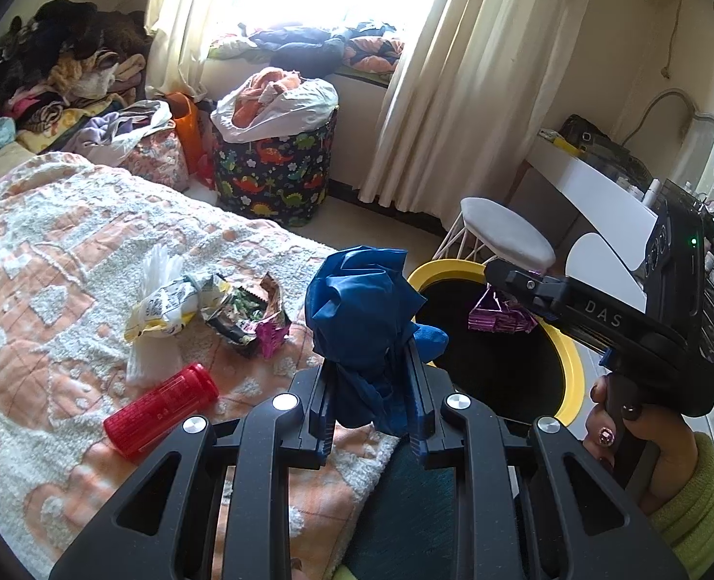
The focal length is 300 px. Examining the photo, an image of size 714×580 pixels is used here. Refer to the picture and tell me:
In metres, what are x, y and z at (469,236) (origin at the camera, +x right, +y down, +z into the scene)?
(0.334, -0.156, 0.833)

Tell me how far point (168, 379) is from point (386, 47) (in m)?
1.486

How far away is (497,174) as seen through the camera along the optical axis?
1.175 m

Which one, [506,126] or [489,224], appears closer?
[489,224]

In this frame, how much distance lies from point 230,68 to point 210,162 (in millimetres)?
552

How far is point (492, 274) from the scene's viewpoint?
185 mm

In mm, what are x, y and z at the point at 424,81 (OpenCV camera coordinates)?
(267, -839, 965)

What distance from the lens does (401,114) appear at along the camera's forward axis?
106.0cm

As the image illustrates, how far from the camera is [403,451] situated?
0.808ft

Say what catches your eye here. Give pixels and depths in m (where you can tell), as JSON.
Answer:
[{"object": "white stool", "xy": [506, 234], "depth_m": 0.768}, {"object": "crumpled blue plastic bag", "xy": [361, 312], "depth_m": 0.090}, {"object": "orange-and-white blanket", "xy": [54, 258]}, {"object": "red cylindrical container", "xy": [160, 411], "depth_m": 0.155}, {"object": "yellow-rimmed bin", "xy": [569, 355], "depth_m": 0.327}, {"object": "dinosaur-print hamper", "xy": [276, 171], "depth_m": 1.041}]

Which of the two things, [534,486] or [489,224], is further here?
[489,224]

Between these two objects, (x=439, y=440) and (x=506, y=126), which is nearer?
(x=439, y=440)

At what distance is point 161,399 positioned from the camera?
159mm

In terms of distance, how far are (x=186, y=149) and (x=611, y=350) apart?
1667 mm

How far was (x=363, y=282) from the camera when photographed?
3.69 inches

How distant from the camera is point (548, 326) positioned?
374 millimetres

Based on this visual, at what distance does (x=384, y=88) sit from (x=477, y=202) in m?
0.720

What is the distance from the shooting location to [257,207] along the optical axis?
116.8 centimetres
